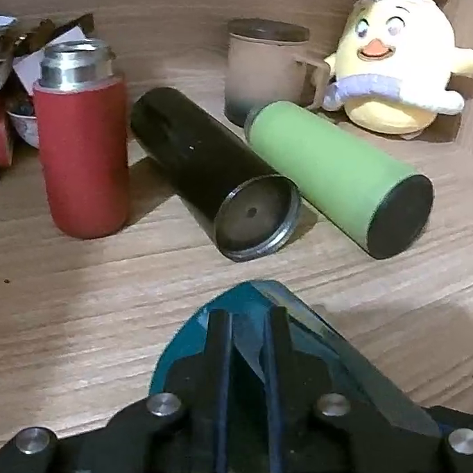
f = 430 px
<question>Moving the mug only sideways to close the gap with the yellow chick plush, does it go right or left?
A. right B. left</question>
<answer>A</answer>
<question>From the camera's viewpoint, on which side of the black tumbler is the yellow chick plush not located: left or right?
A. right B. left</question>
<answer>B</answer>
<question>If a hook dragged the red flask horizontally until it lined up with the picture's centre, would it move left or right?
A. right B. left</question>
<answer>A</answer>
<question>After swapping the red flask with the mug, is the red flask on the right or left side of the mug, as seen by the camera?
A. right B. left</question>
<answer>A</answer>
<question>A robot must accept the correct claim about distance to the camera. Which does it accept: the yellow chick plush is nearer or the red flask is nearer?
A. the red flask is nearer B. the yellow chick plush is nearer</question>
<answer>A</answer>
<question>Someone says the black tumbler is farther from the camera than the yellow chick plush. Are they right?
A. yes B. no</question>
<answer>B</answer>
